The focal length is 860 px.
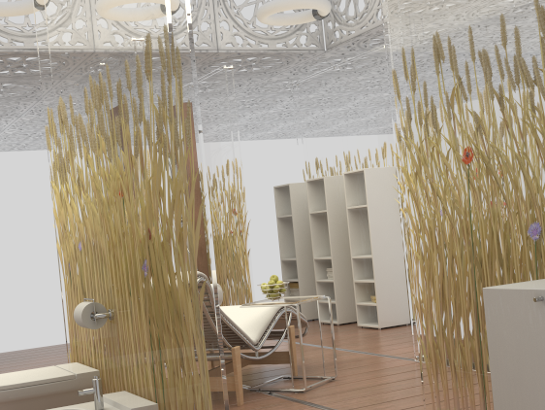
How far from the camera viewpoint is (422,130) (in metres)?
3.70

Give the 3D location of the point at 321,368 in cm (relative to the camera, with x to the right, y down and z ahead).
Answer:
(34, 114, 599)

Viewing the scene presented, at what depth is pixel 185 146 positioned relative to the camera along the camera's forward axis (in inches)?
113

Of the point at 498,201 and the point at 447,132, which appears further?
the point at 447,132

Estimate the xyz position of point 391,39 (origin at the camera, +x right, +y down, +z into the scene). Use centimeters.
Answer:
(52, -72, 385)

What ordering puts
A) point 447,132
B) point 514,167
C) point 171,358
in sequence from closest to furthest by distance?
point 171,358 < point 514,167 < point 447,132

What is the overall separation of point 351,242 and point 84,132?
15.5ft

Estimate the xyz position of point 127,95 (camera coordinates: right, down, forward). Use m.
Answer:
(-0.55, -0.41, 3.23)

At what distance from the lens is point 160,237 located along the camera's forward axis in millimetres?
3033

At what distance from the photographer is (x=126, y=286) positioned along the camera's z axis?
341 cm

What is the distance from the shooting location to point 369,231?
7881 mm

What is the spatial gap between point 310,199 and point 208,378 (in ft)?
19.7

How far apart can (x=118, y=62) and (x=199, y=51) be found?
5238 mm

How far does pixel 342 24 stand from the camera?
8.80 m

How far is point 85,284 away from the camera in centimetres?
395

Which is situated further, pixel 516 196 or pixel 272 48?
pixel 272 48

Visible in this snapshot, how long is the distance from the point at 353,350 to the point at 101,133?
12.3 ft

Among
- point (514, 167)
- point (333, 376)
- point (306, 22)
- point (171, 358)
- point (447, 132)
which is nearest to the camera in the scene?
point (171, 358)

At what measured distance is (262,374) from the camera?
5.96 meters

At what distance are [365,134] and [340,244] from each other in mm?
1097

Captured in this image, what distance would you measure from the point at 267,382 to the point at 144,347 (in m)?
2.34

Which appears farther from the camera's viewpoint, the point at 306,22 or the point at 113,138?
the point at 306,22

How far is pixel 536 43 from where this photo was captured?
10.2 ft
